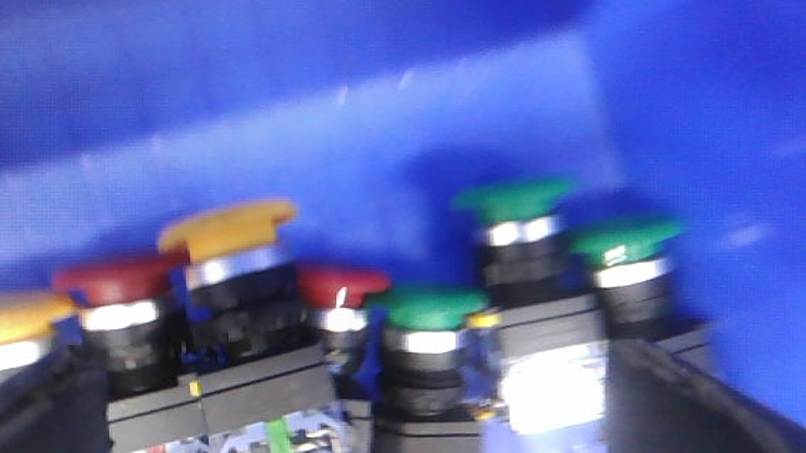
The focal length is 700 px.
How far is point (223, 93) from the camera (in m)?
0.22
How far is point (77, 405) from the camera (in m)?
0.10
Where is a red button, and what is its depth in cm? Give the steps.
Location: (328, 287)
Opposite edges: (300, 285), (380, 291)
Size in the image = sqrt((380 - 300)^2 + (291 - 285)^2) = 80 px
True size: about 2.4 cm
Depth = focal length * true size / size in the image = 700 * 2.4 / 80 = 21.0 cm
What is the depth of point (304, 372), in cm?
17.9
